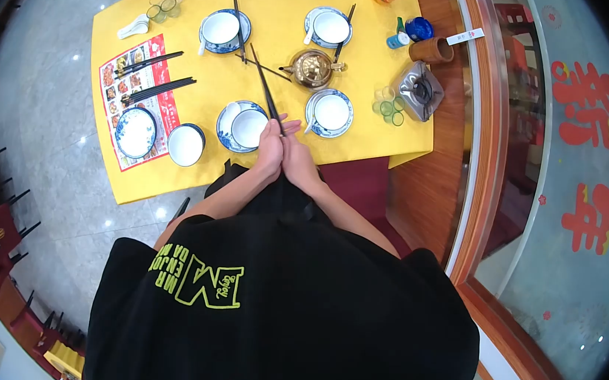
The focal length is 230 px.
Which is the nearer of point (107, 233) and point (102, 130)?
point (102, 130)

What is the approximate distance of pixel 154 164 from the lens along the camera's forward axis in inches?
25.70

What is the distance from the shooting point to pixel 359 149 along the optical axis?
2.526 ft

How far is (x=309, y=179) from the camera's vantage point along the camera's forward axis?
47.2 centimetres

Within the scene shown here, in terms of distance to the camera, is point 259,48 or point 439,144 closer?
point 259,48

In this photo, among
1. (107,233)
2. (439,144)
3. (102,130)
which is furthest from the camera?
(107,233)

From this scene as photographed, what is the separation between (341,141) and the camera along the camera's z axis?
2.513 feet

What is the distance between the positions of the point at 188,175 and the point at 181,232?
18.70 inches

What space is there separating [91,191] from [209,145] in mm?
1573

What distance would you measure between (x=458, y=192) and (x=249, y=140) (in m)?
0.787

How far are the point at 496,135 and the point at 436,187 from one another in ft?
1.233

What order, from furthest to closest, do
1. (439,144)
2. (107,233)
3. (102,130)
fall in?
(107,233) > (439,144) > (102,130)

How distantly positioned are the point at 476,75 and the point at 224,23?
0.814m

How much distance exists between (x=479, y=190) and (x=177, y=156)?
988mm

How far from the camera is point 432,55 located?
590 mm

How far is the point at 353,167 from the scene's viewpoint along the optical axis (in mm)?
1218

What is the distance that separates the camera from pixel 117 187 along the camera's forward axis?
25.34 inches

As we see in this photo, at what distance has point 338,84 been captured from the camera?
2.266ft

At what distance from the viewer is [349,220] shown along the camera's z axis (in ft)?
1.481

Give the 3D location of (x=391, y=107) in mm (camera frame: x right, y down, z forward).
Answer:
(301, -286, 709)

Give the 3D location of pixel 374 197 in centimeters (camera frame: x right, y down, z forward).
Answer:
(38.8, 4.0, 122.2)

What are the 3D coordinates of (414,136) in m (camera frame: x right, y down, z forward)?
(0.435, -0.215, 0.808)
